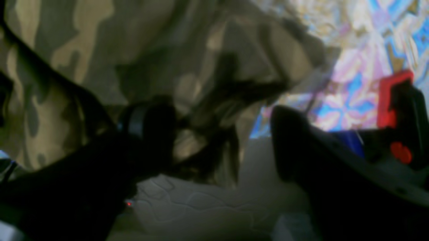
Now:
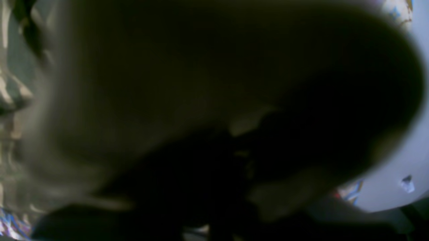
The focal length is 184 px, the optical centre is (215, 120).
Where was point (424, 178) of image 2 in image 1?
out of view
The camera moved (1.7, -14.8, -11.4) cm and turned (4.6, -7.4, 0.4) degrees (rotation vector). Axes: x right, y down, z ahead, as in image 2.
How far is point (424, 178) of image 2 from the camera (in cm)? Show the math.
Same point in image 1: out of view, so can't triangulate
Depth: about 24.5 cm
